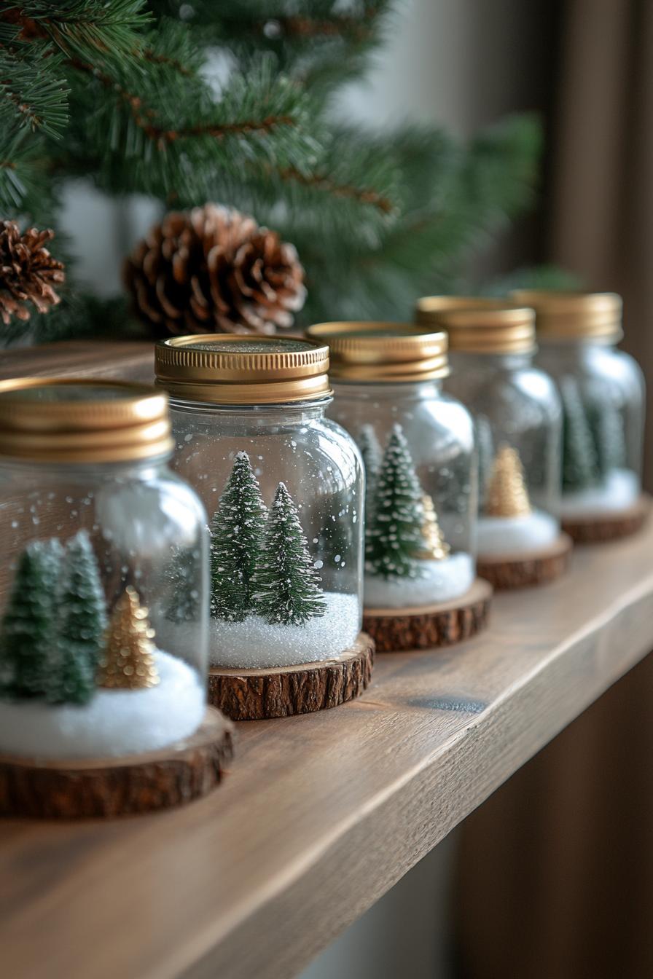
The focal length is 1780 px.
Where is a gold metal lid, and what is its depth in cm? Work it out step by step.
Location: (243, 368)
Opposite edges: (154, 364), (327, 370)
Apparent size = √((327 - 154)² + (370 - 364)²) = 173 px
Physical size ≈ 6.8 cm
Depth = focal length × physical size / apparent size = 1780 × 6.8 / 173 = 70.0 cm
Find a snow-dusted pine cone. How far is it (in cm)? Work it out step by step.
Location: (214, 274)
Opposite edges: (124, 268), (302, 282)
Apparent size = √((302 - 124)² + (282 - 268)²) = 179 px
Physical size ≈ 8.3 cm
Depth = focal length × physical size / apparent size = 1780 × 8.3 / 179 = 82.5 cm
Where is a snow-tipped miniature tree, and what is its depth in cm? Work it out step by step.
Location: (79, 625)
Opposite edges: (73, 703), (83, 531)
Apparent size = √((83 - 73)² + (703 - 531)²) = 172 px
Physical size ≈ 6.1 cm
Depth = focal length × physical size / apparent size = 1780 × 6.1 / 172 = 63.1 cm
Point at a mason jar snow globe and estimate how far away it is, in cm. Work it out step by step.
Location: (267, 498)
Opposite edges: (238, 337), (305, 707)
Apparent size = √((305 - 238)² + (707 - 337)²) = 376 px
Physical size ≈ 15.2 cm
Depth = focal length × physical size / apparent size = 1780 × 15.2 / 376 = 72.0 cm
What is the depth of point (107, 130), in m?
0.78
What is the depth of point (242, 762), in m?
0.68
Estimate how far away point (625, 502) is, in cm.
104.5
